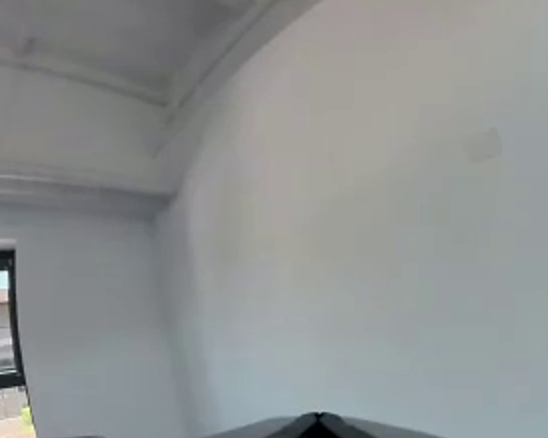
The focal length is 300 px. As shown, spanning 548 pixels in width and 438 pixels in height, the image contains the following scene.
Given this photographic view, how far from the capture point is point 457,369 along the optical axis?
0.77 m

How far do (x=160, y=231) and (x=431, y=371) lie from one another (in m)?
2.07

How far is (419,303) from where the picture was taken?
898 millimetres

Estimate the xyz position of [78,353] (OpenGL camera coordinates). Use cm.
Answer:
(-132.2, -83.2, -173.1)

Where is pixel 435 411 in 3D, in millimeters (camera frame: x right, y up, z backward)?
(538, -650, -794)

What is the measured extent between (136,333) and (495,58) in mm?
2518

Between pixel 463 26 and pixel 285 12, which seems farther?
pixel 285 12

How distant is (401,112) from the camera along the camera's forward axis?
1.02 m

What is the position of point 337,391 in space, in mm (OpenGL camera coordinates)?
(248, -707, -1083)

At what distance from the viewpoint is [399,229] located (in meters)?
0.98

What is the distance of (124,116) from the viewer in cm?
243.0

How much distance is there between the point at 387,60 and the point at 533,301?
1.00 m

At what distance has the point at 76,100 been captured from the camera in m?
2.18

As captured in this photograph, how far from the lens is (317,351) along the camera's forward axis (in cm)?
117.4

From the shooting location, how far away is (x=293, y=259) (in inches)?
51.68

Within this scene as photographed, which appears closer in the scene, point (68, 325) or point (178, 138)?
point (68, 325)

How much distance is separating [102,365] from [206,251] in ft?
3.56

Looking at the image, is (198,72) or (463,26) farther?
(198,72)

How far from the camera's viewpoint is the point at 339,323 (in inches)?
43.86

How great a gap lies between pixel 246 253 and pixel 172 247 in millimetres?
840

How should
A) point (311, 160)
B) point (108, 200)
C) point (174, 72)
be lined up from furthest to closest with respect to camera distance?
point (174, 72) → point (108, 200) → point (311, 160)

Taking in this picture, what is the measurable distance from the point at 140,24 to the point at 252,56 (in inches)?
44.50

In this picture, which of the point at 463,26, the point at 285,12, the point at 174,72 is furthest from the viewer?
the point at 174,72
